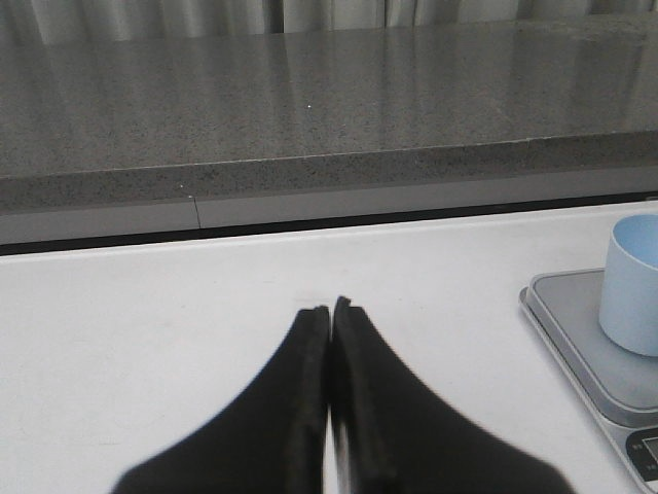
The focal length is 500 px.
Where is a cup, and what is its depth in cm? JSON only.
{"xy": [629, 293], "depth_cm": 34.2}
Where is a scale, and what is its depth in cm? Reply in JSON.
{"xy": [615, 380], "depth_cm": 34.8}
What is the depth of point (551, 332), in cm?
40.2
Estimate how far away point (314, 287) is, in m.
0.50
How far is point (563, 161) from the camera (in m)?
0.57
